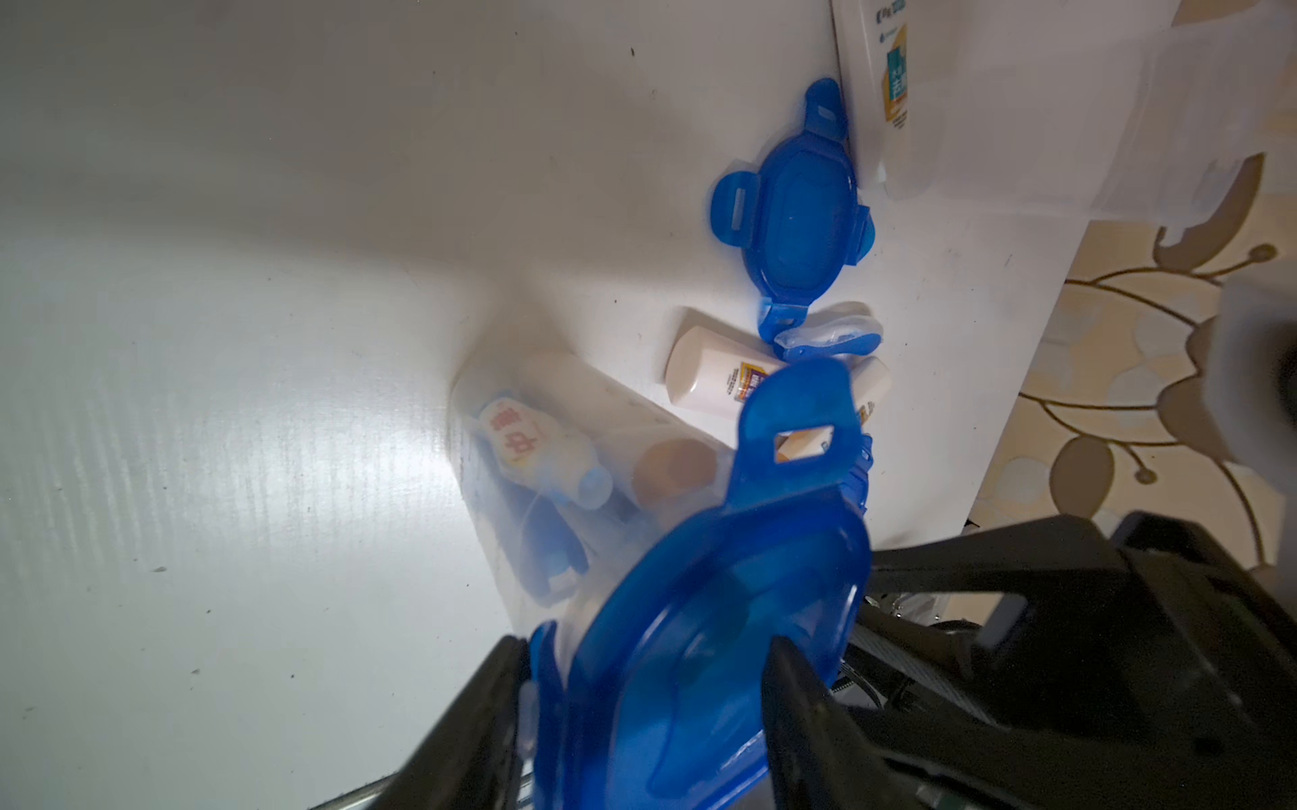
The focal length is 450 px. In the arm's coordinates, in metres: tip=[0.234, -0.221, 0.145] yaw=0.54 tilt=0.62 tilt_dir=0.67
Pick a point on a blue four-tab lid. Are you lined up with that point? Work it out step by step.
Blue four-tab lid: pixel (785, 212)
Spot straight below the gripper: (646, 660)
Gap right in the image ≈ 0.170 m
Gap up in the image ≈ 0.079 m
Image right, in the arm's axes = (cos(yaw), sin(yaw)) = (cos(0.54), sin(0.54)) = (0.858, 0.514)
Image up, in the arm's axes = (-sin(yaw), cos(yaw)) = (-0.514, 0.858)
Move = gap right × image right + gap up × image up = 0.170 × (0.858, 0.514) + 0.079 × (-0.514, 0.858) = (0.105, 0.155) m
Goal = tip + move = (0.234, -0.221) + (0.105, 0.155) = (0.339, -0.066) m
Length of the move = √(0.105² + 0.155²) = 0.187 m
Lined up (within 0.02 m)? 0.187 ≥ 0.02, so no
